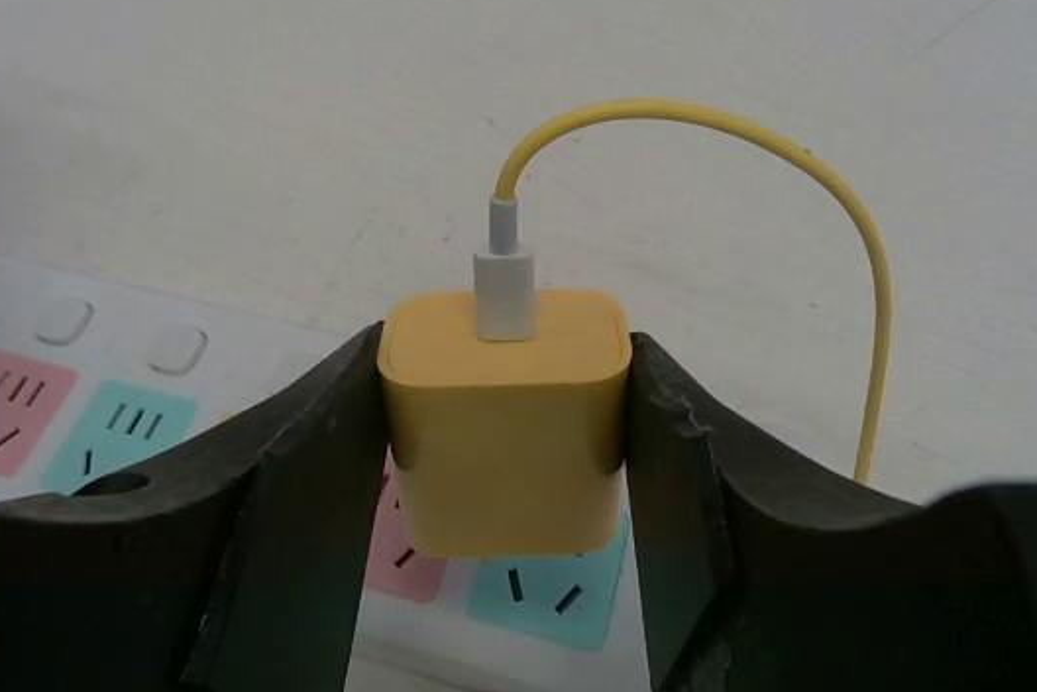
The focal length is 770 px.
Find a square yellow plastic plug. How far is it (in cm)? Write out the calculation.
Pixel: (507, 429)
Edges: (389, 425), (620, 420)
Span in the image = √((620 - 389)² + (425 - 420)²) = 231 px
Actual span ≈ 3.9 cm
Depth = focal length × actual span / span in the image = 770 × 3.9 / 231 = 13.0 cm
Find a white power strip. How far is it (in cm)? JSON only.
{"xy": [79, 350], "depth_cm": 23.3}
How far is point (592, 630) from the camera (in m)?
0.18
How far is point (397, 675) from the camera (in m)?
0.20
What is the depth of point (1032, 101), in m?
0.30
